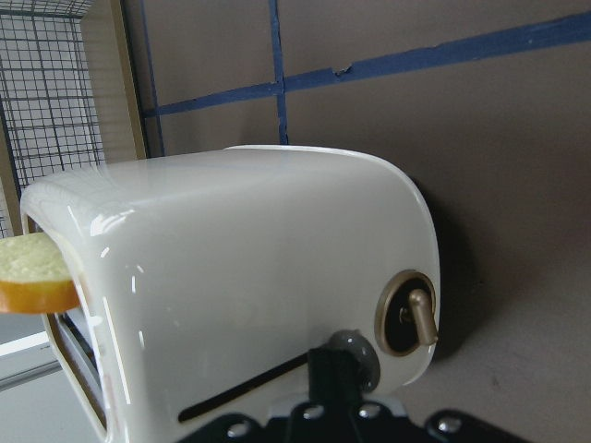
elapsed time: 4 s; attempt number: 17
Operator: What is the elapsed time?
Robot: The elapsed time is 4 s.
Operator: Estimate how far pixel (277, 43) lies from pixel (157, 309) in the physical scene. In centimetres, please.
Robot: 22.2 centimetres
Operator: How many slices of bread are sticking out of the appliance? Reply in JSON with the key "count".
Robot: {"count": 1}
Operator: Can you tell how far the little lever near (353, 354) is from the camera? In centimetres, please.
Robot: 15.4 centimetres
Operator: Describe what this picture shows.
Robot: A glossy white toaster with what looks like a slice of bread poking out of it sits on a brown surface marked with tape, with part of a dark gripper at the bottom edge and a wire grid in the background.
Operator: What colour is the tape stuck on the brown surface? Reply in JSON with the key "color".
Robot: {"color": "blue"}
Operator: Ranking pixel (277, 43) and pixel (434, 135) by distance from the camera, which comes out farther?
Robot: pixel (277, 43)
Operator: Determine the distance from the little lever near (353, 354) to pixel (355, 42). In centimetres, please.
Robot: 17.3 centimetres
